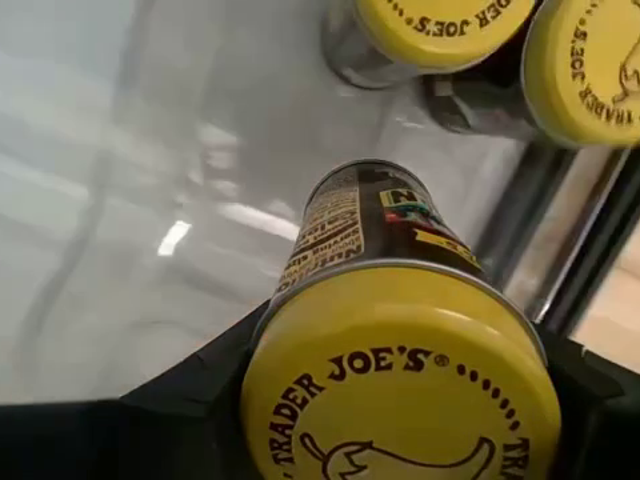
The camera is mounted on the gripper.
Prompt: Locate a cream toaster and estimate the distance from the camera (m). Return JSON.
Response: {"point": null, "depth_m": null}

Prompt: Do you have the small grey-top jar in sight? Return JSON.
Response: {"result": false}

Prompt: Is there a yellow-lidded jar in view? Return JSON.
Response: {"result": true}

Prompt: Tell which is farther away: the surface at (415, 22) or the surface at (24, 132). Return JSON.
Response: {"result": "surface at (24, 132)"}

